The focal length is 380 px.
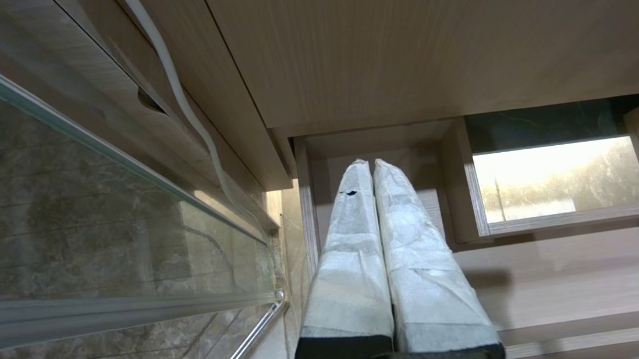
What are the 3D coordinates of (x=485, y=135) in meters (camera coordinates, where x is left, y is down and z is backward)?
(-0.339, -0.089, -0.765)

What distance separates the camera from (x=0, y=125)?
20.7 centimetres

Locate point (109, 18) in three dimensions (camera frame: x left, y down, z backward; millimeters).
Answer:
(137, -105, -254)

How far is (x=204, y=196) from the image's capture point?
491mm

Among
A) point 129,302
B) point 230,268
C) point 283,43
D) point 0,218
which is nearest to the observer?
point 0,218

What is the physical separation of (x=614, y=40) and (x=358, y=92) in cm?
27.5

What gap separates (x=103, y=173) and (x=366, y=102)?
29.1 cm

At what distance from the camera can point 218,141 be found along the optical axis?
478 mm

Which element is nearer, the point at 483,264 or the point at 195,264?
the point at 195,264

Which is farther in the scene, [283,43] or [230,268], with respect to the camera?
[230,268]

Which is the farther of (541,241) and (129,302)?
(541,241)

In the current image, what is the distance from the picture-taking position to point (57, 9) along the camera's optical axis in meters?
0.216

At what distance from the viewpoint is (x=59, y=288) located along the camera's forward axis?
22.7cm

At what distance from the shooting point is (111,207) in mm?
293

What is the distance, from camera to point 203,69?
354mm

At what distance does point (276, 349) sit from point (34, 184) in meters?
0.757

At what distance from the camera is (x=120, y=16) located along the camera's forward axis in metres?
0.269

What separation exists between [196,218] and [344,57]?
0.853 feet

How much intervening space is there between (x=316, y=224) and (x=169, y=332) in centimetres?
50.3

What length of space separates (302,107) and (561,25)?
0.277 meters

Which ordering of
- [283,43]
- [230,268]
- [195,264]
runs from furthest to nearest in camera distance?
[230,268] > [195,264] > [283,43]

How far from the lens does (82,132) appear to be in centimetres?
26.6

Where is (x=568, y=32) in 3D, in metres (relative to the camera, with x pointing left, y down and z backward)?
(-0.245, -0.145, -0.364)
